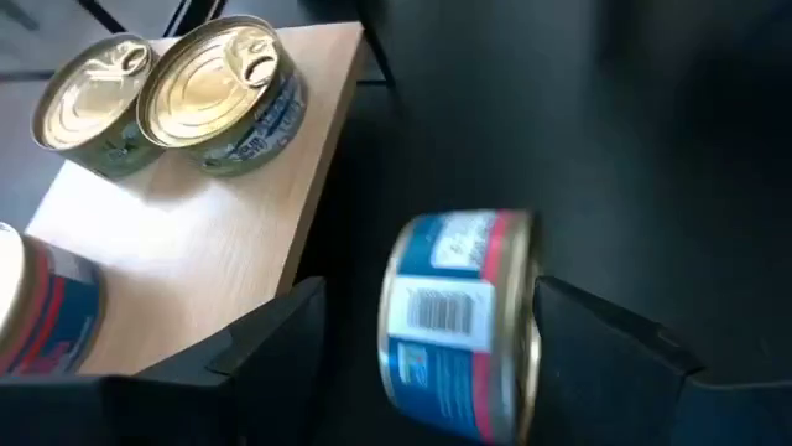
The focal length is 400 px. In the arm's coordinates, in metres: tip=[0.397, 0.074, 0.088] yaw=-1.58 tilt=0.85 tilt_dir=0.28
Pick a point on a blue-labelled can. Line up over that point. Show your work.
Blue-labelled can: pixel (460, 345)
Where the gripper would land: (447, 309)
Gap right in the image: about 0.003 m
Gap up in the image: about -0.010 m
Image right, in the arm's axes = (cos(yaw), sin(yaw)) = (cos(-1.58), sin(-1.58)) = (-0.009, -1.000)
Image up, in the arm's axes = (-sin(yaw), cos(yaw)) = (1.000, -0.009)
Move = gap right * image right + gap up * image up = 0.003 * (-0.009, -1.000) + (-0.010) * (1.000, -0.009) = (-0.010, -0.003) m
New position = tip + move = (0.397, 0.074) + (-0.010, -0.003) = (0.387, 0.071) m
Distance to move = sqrt((-0.010)^2 + (-0.003)^2) = 0.010 m
Lined up to begin with (within 0.02 m)? 0.010 < 0.02, so yes
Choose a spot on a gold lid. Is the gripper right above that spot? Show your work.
Gold lid: pixel (213, 74)
Where the gripper would land: (447, 309)
Gap right in the image: about -0.113 m
Gap up in the image: about 0.129 m
Image right, in the arm's axes = (cos(yaw), sin(yaw)) = (cos(-1.58), sin(-1.58)) = (-0.009, -1.000)
Image up, in the arm's axes = (-sin(yaw), cos(yaw)) = (1.000, -0.009)
Move = gap right * image right + gap up * image up = -0.113 * (-0.009, -1.000) + 0.129 * (1.000, -0.009) = (0.130, 0.112) m
New position = tip + move = (0.397, 0.074) + (0.130, 0.112) = (0.527, 0.186) m
Distance to move = sqrt(0.130^2 + 0.112^2) = 0.172 m
Lined up (within 0.02 m)? 0.172 >= 0.02, so no
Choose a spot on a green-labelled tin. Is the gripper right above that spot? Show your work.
Green-labelled tin: pixel (87, 129)
Where the gripper would land: (447, 309)
Gap right in the image: about -0.197 m
Gap up in the image: about 0.116 m
Image right, in the arm's axes = (cos(yaw), sin(yaw)) = (cos(-1.58), sin(-1.58)) = (-0.009, -1.000)
Image up, in the arm's axes = (-sin(yaw), cos(yaw)) = (1.000, -0.009)
Move = gap right * image right + gap up * image up = -0.197 * (-0.009, -1.000) + 0.116 * (1.000, -0.009) = (0.118, 0.196) m
New position = tip + move = (0.397, 0.074) + (0.118, 0.196) = (0.515, 0.270) m
Distance to move = sqrt(0.118^2 + 0.196^2) = 0.229 m
Lined up (within 0.02 m)? 0.229 >= 0.02, so no
